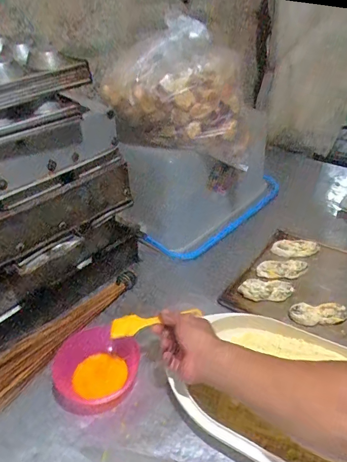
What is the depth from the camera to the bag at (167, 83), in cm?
80.6
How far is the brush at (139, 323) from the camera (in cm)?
61.1
